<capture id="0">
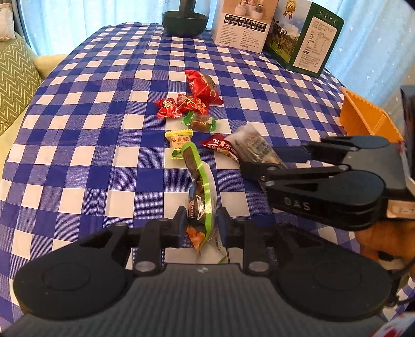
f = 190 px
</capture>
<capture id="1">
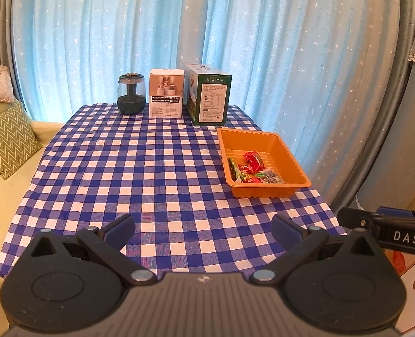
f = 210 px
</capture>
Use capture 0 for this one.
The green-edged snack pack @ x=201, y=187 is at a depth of 15.4 cm.
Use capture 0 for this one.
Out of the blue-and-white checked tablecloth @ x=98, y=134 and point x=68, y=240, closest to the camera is point x=68, y=240.
